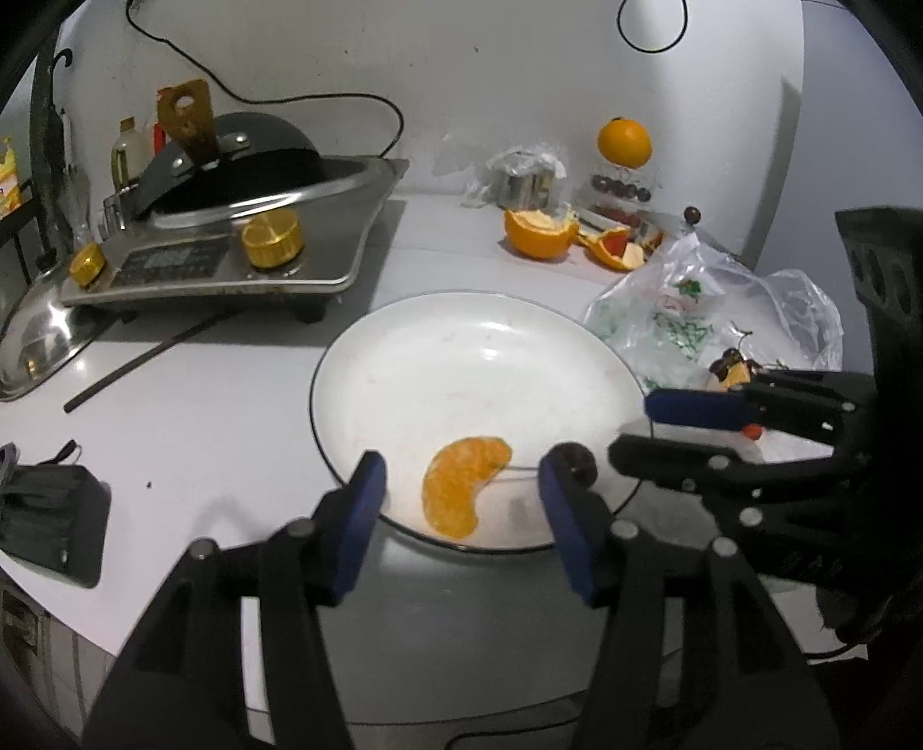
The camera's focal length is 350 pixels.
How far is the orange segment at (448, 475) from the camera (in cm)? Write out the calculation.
Actual size ≈ 2.6 cm
Opposite edges: (428, 465), (480, 491)
Size in the image = √((480 − 428)² + (491 − 465)²) = 58 px
Distance from the camera = focal length × actual size / size in the image = 350 × 2.6 / 58 = 15.7 cm
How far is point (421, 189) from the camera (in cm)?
60.2
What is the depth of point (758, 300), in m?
0.257
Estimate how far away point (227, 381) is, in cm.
20.6
